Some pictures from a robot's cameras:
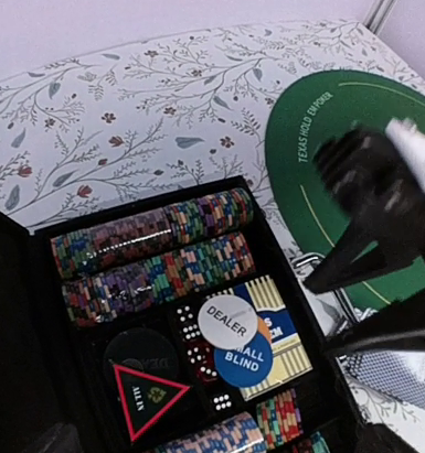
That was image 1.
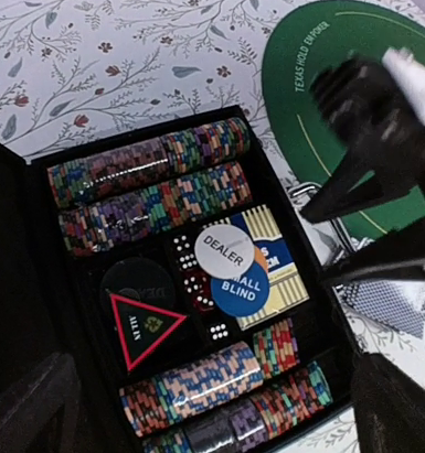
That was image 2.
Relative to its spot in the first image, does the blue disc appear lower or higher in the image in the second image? higher
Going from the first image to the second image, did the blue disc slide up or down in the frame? up
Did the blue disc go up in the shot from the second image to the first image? no
